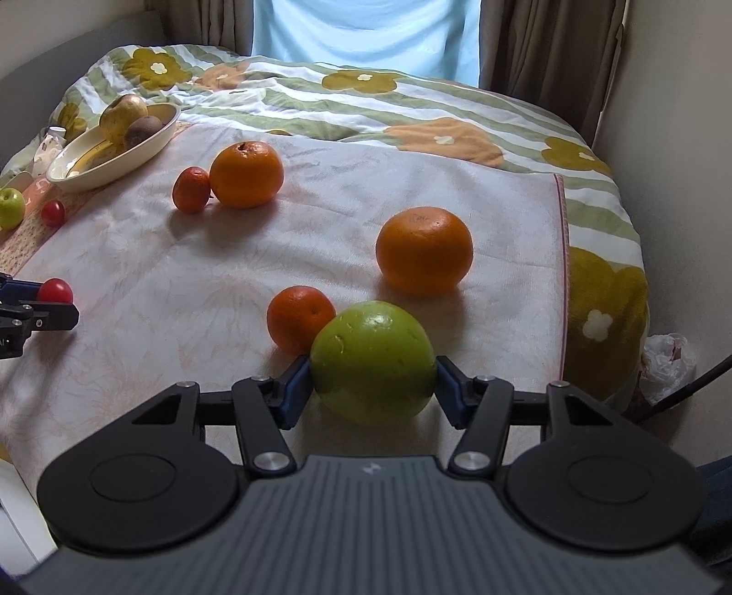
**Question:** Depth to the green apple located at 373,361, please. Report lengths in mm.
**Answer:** 115 millimeters

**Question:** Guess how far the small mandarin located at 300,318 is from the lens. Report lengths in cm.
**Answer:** 16.6 centimeters

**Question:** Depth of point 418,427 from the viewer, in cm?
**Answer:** 15.3 centimeters

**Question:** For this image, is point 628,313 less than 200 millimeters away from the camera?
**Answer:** no

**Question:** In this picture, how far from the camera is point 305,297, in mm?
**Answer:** 171 millimeters

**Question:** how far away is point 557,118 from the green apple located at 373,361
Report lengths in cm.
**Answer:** 130.0 centimeters

